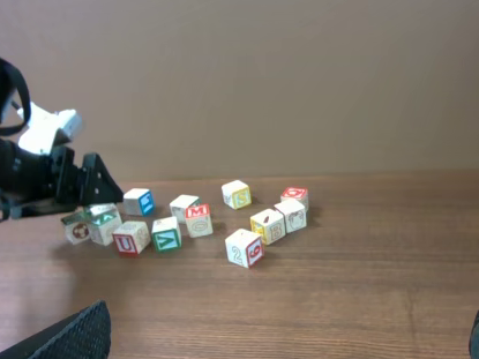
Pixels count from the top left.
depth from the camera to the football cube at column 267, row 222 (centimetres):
44.9
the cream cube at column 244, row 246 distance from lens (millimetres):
411
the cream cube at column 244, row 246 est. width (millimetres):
46
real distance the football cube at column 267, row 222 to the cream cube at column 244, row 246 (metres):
0.050
